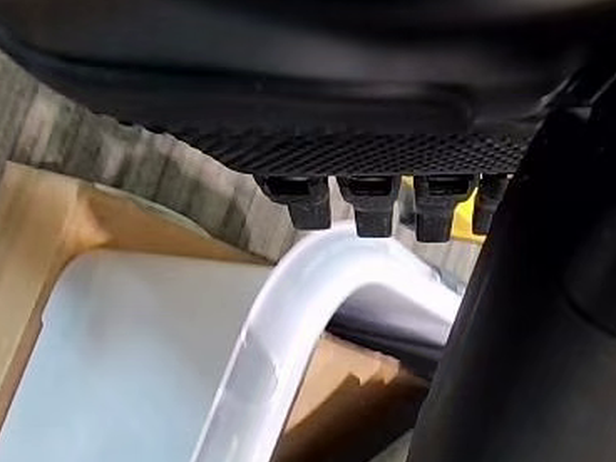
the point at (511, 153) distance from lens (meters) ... 0.090
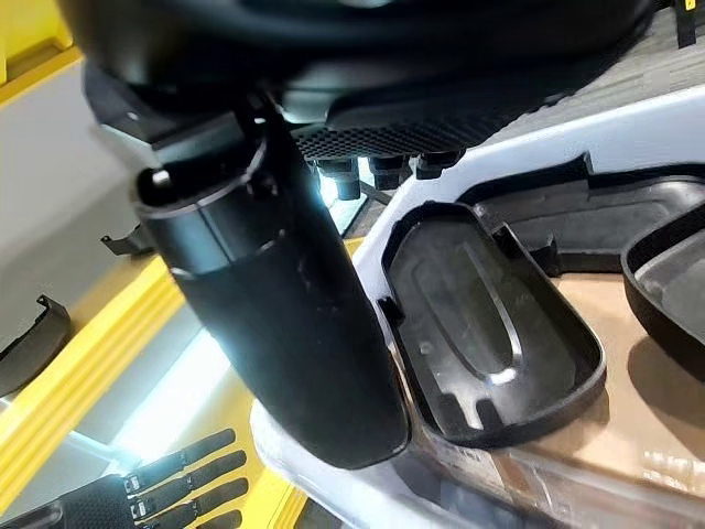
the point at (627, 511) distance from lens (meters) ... 0.178
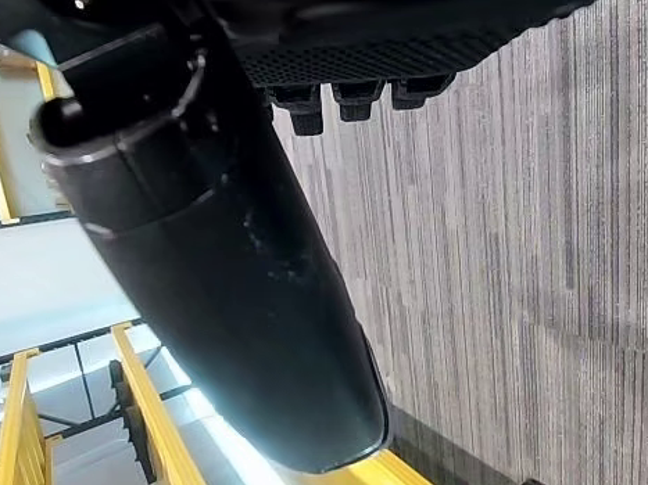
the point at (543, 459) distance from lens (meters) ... 0.783
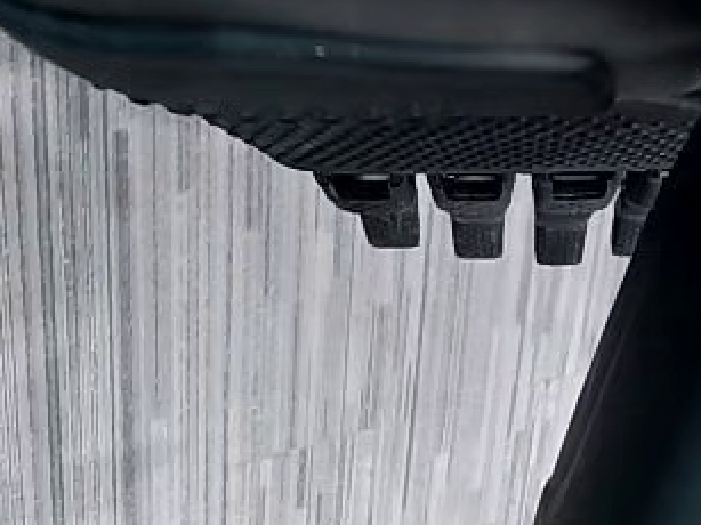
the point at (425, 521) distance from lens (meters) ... 1.095
